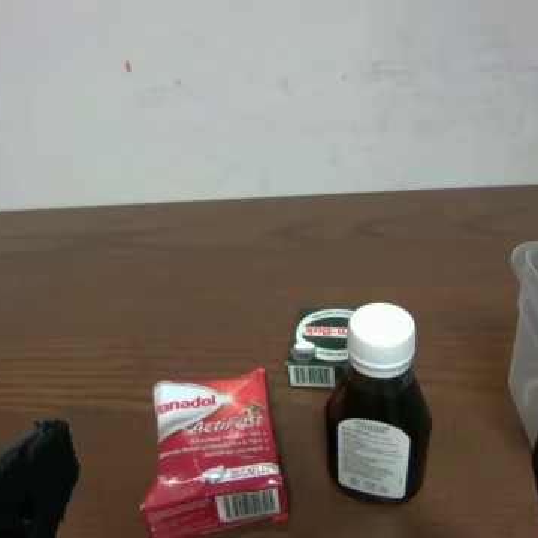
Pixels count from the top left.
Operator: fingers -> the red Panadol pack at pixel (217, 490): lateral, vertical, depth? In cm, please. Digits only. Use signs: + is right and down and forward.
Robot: [-3.6, +12.9, +9.4]
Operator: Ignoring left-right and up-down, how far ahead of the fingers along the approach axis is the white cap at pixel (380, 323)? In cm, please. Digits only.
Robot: 11.1
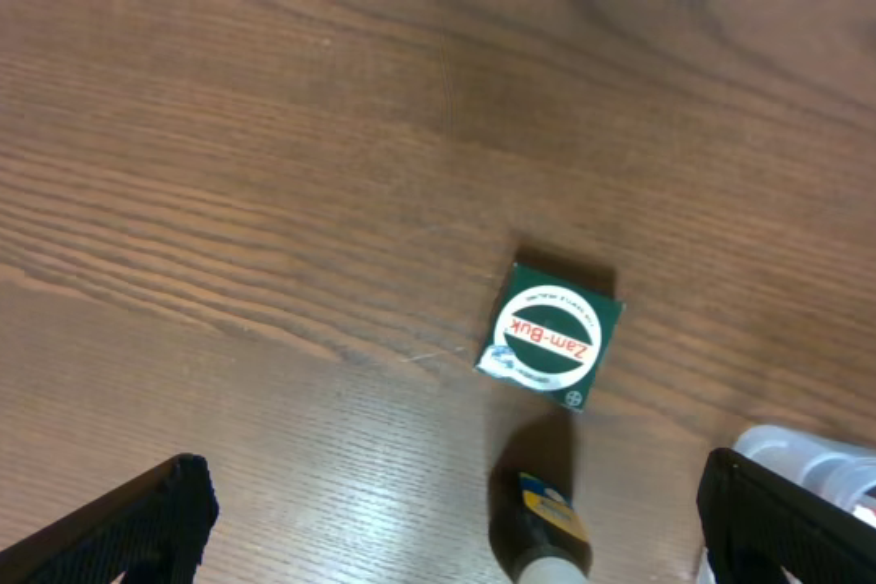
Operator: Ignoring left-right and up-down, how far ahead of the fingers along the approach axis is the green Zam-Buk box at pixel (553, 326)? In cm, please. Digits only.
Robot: 17.4
